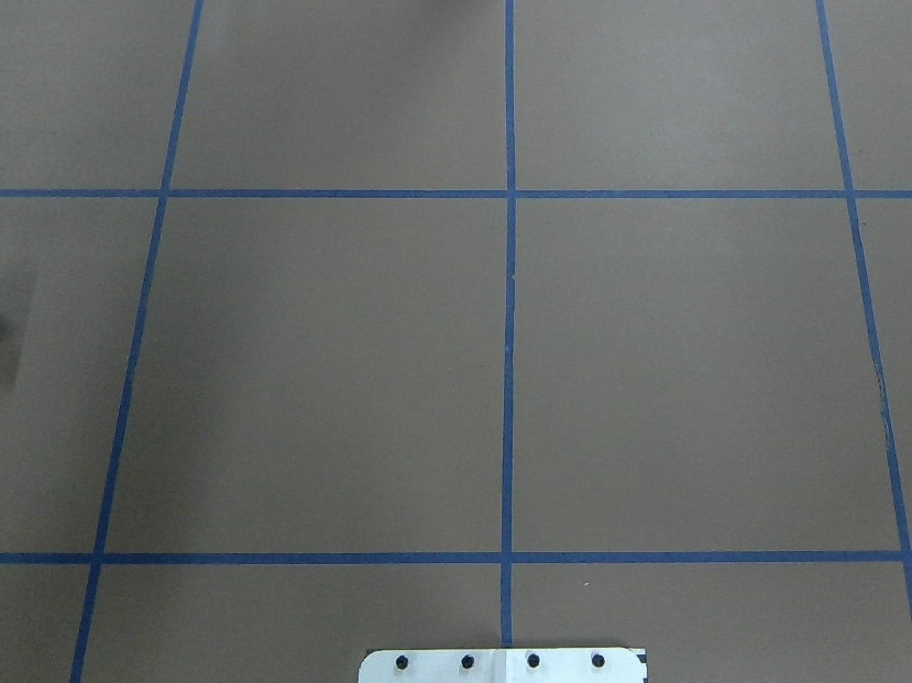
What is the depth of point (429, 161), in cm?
91.8
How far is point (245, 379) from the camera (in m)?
0.82
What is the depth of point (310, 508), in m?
0.77
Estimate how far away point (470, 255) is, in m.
0.87
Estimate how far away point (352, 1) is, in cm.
99.2
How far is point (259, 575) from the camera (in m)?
0.75
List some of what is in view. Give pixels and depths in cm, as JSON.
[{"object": "white metal base plate", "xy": [509, 665], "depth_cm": 70.5}]
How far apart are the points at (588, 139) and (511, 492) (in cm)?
42.8
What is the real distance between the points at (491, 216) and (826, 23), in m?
0.51
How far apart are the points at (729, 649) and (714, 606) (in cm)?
4.0
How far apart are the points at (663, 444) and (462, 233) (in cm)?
32.8
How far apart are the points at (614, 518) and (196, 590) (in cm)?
41.6
